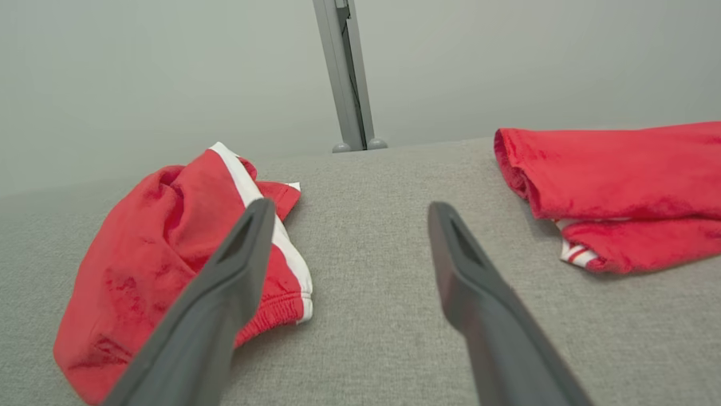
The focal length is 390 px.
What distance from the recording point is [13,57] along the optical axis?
726 millimetres

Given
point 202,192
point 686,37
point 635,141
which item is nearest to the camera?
point 202,192

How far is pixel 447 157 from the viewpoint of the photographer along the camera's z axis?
0.405m

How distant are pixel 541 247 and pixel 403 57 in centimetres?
47.7

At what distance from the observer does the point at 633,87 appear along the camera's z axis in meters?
0.632

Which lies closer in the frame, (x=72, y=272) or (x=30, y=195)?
(x=72, y=272)

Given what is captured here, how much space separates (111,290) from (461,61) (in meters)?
0.607

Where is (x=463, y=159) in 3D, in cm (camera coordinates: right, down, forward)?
(10.5, -4.5, 39.5)

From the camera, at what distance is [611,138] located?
0.325m

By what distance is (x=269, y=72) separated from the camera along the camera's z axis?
2.253ft

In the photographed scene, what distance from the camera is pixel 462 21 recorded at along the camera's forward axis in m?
0.608

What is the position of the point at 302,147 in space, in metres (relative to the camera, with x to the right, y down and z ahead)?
(-0.116, -0.111, 0.766)

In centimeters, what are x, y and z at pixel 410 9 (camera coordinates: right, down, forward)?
(7.9, -30.9, 60.7)

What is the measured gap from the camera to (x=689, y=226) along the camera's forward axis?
24.4cm

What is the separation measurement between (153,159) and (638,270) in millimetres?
860

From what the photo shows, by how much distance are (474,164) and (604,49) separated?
41.4 centimetres

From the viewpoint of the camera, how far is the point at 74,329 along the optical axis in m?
0.214

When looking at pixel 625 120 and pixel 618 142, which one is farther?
pixel 625 120

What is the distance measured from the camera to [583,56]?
0.615 metres

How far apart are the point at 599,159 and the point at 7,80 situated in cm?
104.5

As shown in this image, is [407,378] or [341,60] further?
[341,60]

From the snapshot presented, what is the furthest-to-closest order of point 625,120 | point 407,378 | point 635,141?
point 625,120 > point 635,141 > point 407,378

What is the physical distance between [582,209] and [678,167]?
89mm
